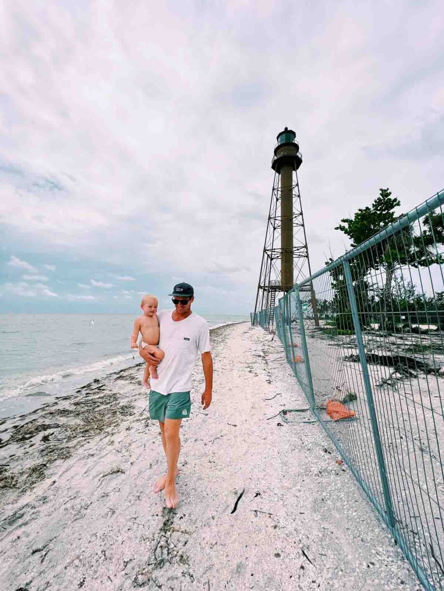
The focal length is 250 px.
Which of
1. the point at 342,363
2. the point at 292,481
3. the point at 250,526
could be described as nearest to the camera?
the point at 250,526

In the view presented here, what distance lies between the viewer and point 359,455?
284cm

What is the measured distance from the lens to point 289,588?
5.47 feet

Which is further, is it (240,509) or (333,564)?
(240,509)

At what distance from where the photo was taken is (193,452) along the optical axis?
3.28m

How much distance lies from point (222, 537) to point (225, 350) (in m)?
10.0

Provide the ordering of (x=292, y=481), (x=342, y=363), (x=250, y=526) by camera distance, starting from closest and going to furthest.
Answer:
(x=250, y=526) < (x=292, y=481) < (x=342, y=363)

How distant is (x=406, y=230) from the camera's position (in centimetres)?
162

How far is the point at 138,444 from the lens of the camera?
11.8ft

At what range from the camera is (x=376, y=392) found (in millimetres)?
2453

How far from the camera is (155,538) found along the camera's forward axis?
2.06m

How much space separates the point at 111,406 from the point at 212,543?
422 cm

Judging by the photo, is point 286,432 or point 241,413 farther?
point 241,413

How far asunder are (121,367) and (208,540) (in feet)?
31.9

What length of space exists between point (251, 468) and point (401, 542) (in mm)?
1435

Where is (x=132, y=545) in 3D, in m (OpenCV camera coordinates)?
(-0.71, 1.97, 2.01)

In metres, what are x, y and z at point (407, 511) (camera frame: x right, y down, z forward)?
(1.60, 1.87, 2.20)

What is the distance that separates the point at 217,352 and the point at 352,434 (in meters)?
8.90

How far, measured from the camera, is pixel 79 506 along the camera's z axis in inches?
96.8

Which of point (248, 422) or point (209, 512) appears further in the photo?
point (248, 422)

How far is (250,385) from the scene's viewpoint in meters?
6.08

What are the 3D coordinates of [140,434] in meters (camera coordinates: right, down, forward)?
(-1.25, 2.13, 3.90)

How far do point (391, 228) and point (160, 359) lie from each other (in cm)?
217
